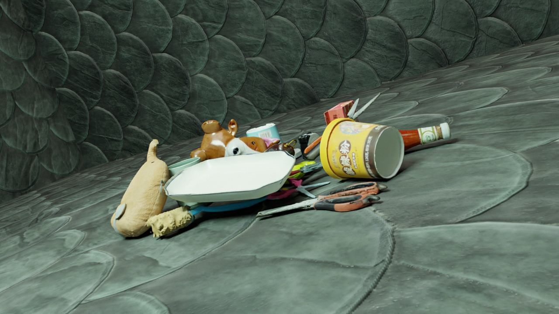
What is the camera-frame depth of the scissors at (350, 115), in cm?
89.0
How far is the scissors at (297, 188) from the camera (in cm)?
78.0
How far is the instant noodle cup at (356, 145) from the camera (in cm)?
73.6
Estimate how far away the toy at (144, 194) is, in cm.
85.8
